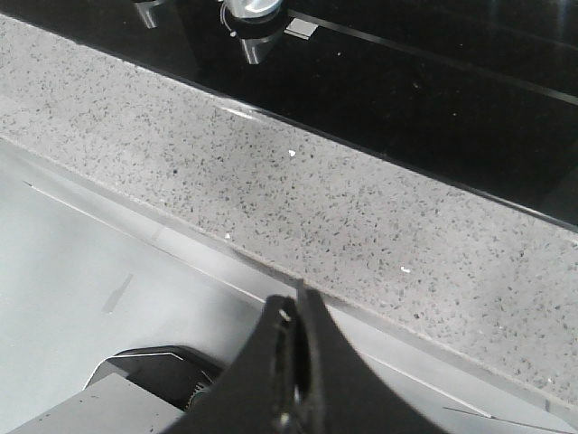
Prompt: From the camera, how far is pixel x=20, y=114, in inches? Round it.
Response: Looks like 12 in.

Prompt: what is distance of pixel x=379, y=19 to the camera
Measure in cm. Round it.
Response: Looks like 30 cm.

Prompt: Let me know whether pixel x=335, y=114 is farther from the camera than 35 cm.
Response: No.

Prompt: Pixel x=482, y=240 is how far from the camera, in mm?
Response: Roughly 243 mm.

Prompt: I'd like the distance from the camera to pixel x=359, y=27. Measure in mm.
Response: It's 299 mm away.

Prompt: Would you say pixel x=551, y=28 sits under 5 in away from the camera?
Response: No.

